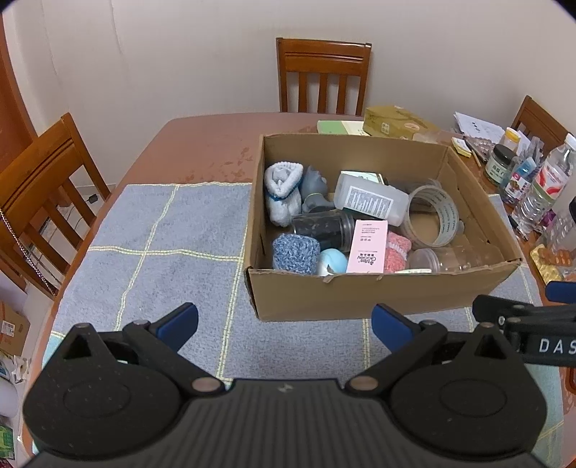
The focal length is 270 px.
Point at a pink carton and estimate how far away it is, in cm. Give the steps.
Position in the image: (368, 247)
Edges: (351, 245), (386, 248)
Apparent size = √((386 - 351)² + (248 - 245)²) = 35 px
Actual size ≈ 3.8 cm
Distance = focal length × actual size / apparent size = 270 × 3.8 / 35 = 29.3 cm
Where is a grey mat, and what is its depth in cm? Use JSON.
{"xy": [155, 234], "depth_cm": 36.8}
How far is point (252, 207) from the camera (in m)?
0.247
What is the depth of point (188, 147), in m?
0.524
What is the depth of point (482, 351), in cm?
7.4
